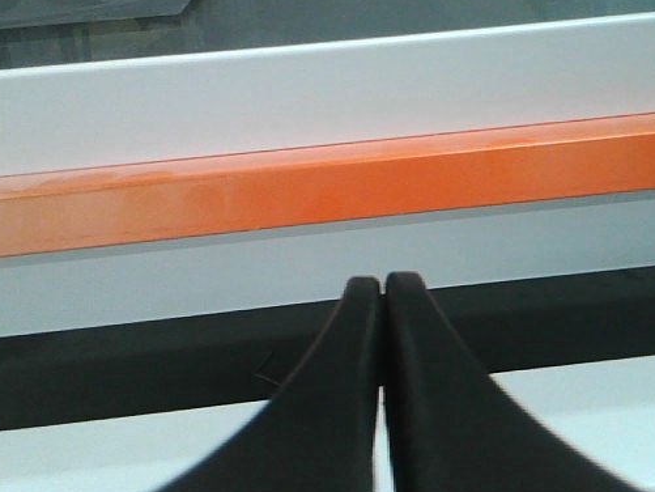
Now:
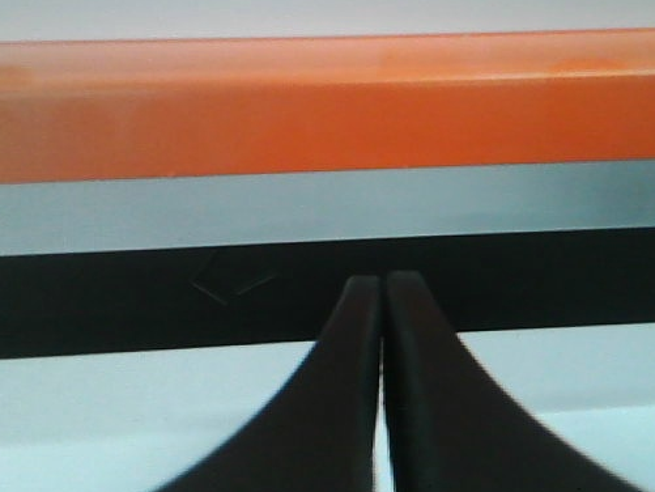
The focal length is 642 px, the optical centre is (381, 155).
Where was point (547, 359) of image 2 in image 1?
[537, 377]
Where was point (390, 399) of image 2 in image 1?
on the gripper
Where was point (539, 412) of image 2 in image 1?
[532, 411]
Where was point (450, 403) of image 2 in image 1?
on the gripper
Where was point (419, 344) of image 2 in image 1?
on the gripper
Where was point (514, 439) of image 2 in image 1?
on the gripper
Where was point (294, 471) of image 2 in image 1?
on the gripper
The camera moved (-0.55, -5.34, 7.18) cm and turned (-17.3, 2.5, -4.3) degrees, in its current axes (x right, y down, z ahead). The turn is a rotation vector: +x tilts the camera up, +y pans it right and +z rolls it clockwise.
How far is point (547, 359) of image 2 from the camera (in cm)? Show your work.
In image 1: (537, 377)
Lens distortion: small
Corrected for the turn = (537, 377) rotated by (17.3, -2.5, 4.3) degrees = (491, 183)
Disparity in y = 183 - 359 = -176 px
Pixels from centre = 183 - 155 = 28 px
Depth = (focal length × move down - pixels from centre × move ahead) / disparity = (642 × (-5.34) - 28 × 7.18) / (-176) = (-3428.28 - 201.04) / (-176) = -3629.32 / (-176) = 20.6 cm
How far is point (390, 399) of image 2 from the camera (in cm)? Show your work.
In image 1: it moves with the camera, so can't triangulate
Estimated depth ≈ 10.1 cm
